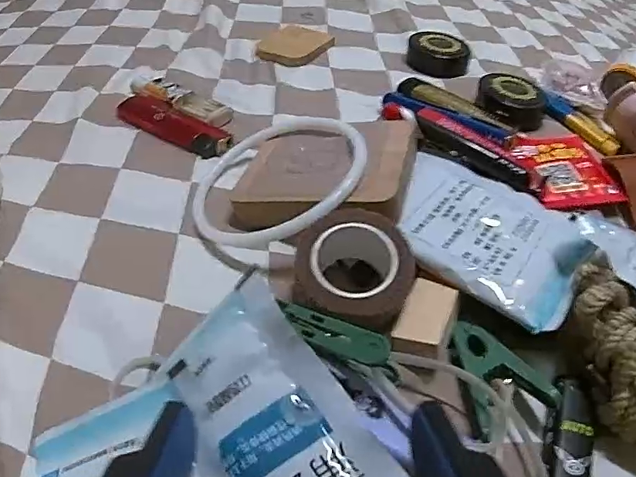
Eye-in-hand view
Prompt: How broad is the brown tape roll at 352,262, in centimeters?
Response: 4.2 centimeters

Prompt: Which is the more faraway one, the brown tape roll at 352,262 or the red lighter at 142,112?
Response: the red lighter

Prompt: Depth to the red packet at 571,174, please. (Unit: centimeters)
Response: 22.8 centimeters

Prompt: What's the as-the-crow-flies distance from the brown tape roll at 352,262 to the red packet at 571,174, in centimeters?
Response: 15.5 centimeters

